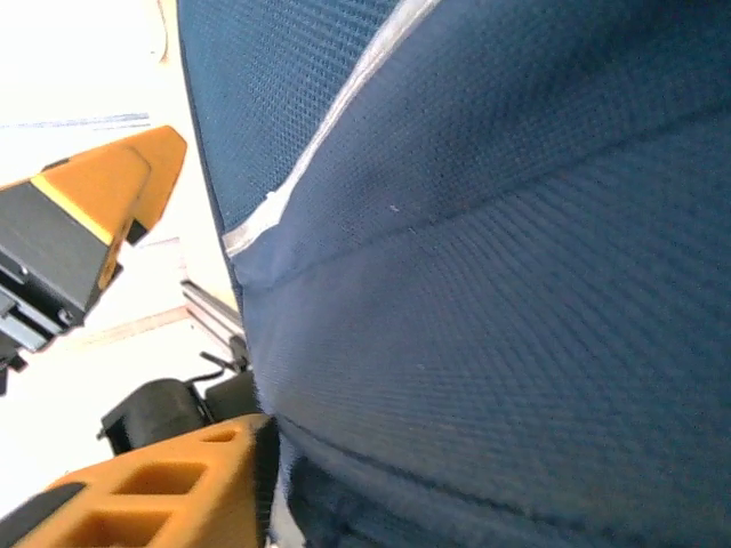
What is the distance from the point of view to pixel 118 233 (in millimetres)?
170

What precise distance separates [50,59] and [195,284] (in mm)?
342

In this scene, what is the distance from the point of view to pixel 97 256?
6.57 inches

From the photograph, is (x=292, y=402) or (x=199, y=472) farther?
(x=292, y=402)

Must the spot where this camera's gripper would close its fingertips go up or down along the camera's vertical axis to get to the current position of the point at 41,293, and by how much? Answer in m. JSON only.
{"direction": "up", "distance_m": 0.028}

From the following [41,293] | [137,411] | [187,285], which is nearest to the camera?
[41,293]

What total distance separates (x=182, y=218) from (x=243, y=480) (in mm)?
589

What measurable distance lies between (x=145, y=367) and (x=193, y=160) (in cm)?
39.2

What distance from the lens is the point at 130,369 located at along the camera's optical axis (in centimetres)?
70.2

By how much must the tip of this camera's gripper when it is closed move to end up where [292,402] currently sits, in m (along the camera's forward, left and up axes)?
(0.003, 0.017, 0.008)

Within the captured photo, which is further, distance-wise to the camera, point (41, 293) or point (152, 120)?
point (152, 120)

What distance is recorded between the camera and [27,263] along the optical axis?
161 millimetres

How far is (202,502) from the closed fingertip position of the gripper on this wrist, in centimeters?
4.1

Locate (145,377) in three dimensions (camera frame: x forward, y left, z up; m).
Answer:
(0.714, 0.357, -0.168)

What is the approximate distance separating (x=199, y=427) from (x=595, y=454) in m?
0.40

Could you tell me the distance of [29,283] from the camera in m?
0.17

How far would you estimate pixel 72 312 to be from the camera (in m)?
0.17

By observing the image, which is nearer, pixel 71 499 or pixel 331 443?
pixel 71 499

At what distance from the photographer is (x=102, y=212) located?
0.17 m

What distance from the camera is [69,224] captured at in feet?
0.53

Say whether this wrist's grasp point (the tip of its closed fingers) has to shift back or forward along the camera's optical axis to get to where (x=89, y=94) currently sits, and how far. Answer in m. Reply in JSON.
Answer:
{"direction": "forward", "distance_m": 0.501}

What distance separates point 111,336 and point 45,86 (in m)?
0.36

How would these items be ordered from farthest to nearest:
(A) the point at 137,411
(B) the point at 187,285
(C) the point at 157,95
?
(B) the point at 187,285 > (C) the point at 157,95 > (A) the point at 137,411

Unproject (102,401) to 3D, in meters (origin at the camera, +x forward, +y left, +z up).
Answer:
(0.672, 0.403, -0.195)

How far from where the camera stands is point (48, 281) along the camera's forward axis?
165mm

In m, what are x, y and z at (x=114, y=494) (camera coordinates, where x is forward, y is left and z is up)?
(0.061, 0.035, -0.031)

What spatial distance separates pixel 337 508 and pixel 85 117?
2.260 ft
